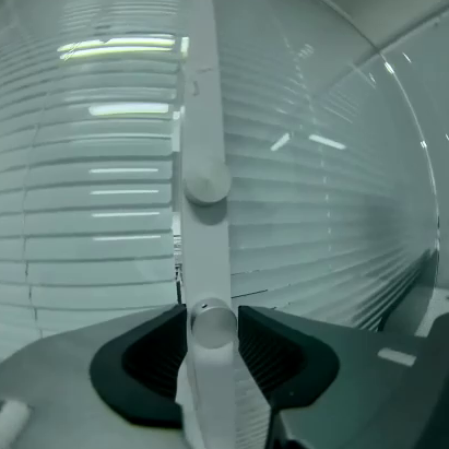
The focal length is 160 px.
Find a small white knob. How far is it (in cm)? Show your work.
Position in the image: (207, 179)
Opposite edges: (184, 182), (231, 182)
Size in pixels = 231 - 184 = 47 px
Real size ~ 2.6 cm
Depth = focal length * real size / size in pixels = 160 * 2.6 / 47 = 8.9 cm
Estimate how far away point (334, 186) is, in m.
0.17
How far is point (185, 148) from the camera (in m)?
0.10
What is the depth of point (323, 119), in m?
0.18
